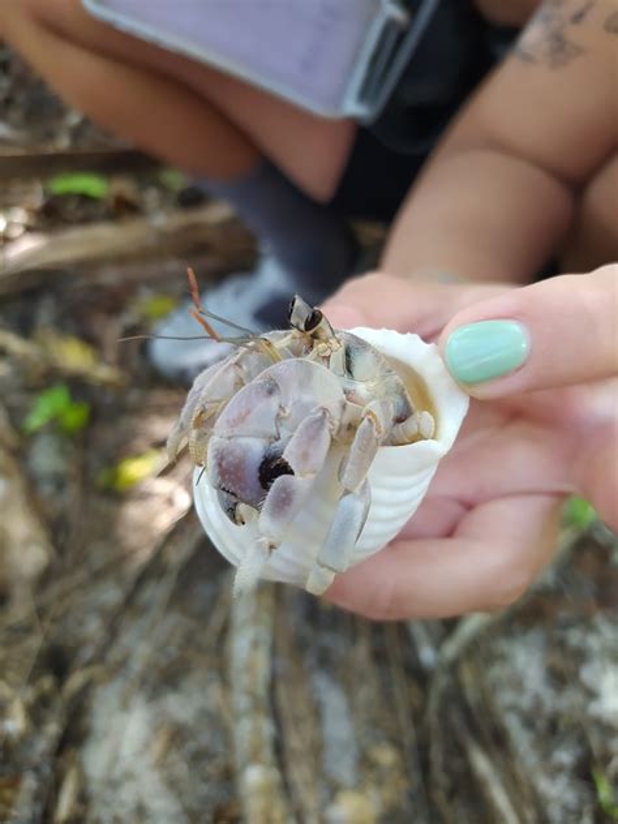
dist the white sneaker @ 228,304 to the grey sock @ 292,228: 3 inches
